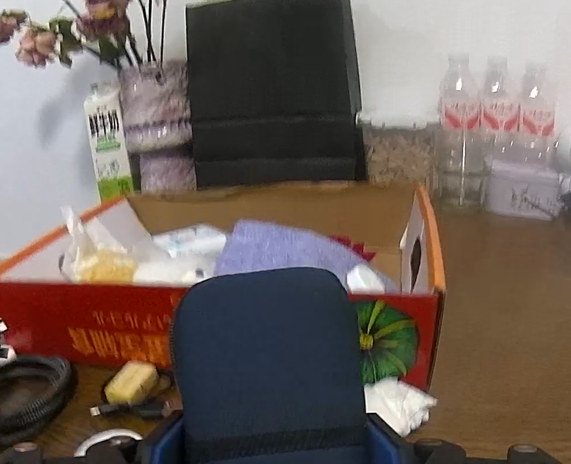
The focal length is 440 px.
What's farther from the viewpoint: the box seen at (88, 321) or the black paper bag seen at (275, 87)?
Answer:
The black paper bag
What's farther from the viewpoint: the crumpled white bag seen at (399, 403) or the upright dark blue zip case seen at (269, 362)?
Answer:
The crumpled white bag
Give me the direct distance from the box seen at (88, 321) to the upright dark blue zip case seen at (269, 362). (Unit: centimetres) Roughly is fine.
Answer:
Around 20 cm
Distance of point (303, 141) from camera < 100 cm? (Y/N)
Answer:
Y
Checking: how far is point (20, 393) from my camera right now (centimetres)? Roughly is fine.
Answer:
Around 26 cm
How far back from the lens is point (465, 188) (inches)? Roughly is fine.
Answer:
Around 22 in
